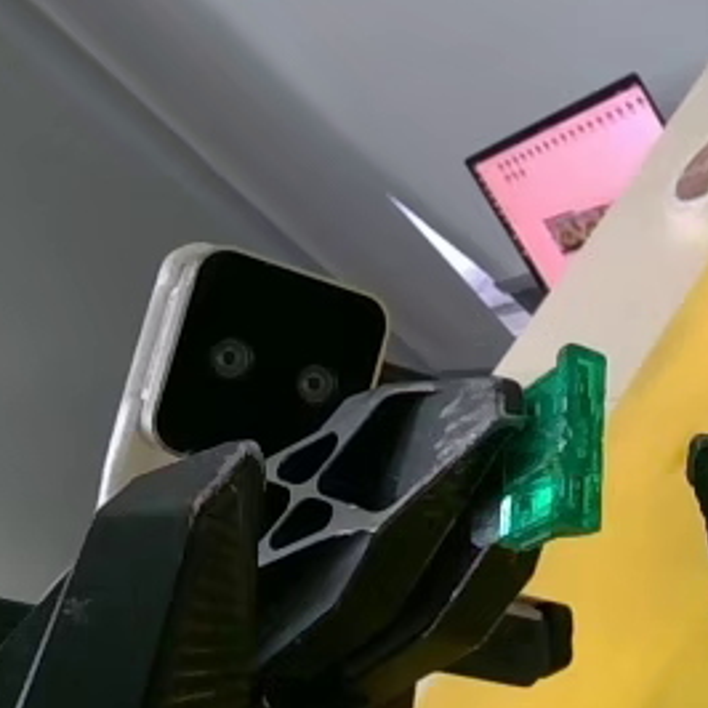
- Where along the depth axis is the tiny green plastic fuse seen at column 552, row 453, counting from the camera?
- around 98 millimeters
